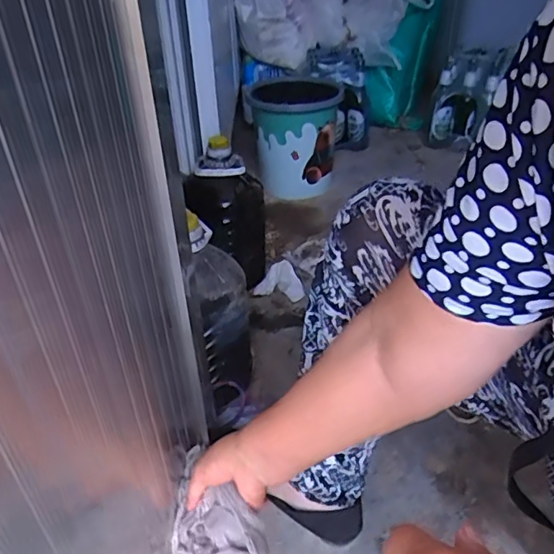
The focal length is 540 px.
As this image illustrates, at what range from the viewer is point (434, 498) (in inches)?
30.05

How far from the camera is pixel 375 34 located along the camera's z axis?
5.568 feet

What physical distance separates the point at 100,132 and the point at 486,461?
689mm

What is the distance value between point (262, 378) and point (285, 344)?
79 millimetres

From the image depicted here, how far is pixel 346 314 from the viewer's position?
1.798ft

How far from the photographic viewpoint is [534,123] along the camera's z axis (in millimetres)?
266

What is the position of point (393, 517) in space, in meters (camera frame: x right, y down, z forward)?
(0.162, 0.333, 0.753)

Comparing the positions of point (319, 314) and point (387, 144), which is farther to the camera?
point (387, 144)

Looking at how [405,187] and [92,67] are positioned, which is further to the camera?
[405,187]

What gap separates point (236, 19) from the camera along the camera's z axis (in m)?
1.72

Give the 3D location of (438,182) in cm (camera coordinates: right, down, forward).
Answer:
(47.7, -27.9, 160.6)

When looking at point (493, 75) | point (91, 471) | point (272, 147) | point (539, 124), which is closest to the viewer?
point (539, 124)

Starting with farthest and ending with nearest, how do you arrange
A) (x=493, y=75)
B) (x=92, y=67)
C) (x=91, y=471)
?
(x=493, y=75) > (x=91, y=471) > (x=92, y=67)

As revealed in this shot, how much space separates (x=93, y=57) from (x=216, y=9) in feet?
4.31

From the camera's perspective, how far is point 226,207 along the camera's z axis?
1.02 m

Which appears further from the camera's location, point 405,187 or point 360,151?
point 360,151

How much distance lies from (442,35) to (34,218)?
165.4cm

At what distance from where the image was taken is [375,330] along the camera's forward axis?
0.43m

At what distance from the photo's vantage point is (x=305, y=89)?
1532mm

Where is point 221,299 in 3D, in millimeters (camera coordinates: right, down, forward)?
(-81, 33, 790)

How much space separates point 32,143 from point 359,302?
0.33m

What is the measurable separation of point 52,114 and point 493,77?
1.43m

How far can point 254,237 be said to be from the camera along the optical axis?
1105 mm
